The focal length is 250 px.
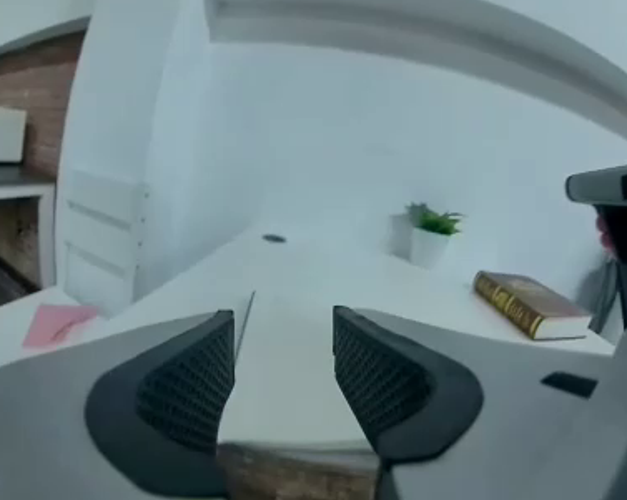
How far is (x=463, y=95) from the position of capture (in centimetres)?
60.7

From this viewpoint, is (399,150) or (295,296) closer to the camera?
(295,296)

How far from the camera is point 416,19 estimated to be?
53.4 centimetres

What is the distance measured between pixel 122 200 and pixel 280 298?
50.0 centimetres

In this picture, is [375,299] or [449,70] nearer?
[375,299]

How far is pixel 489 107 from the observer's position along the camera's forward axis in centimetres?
61.2

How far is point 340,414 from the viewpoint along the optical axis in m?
0.218

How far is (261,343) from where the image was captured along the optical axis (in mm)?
286

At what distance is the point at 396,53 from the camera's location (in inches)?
22.74

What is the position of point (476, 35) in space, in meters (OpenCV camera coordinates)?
(0.541, -0.613, 0.539)

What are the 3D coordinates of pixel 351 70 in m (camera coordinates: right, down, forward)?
(0.127, -0.502, 0.600)

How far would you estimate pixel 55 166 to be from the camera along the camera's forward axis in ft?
2.452

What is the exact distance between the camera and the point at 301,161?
68.8 centimetres

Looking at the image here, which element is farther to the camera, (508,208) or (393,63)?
(508,208)

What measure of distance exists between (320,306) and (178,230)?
58.9 cm

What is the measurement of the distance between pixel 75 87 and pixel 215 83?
480 mm

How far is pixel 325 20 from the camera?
55.0 centimetres

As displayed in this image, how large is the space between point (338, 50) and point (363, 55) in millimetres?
75

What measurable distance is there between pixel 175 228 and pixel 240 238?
276mm

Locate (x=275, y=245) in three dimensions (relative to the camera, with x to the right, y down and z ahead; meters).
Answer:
(-0.094, -0.011, 0.625)

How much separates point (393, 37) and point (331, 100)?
277 millimetres
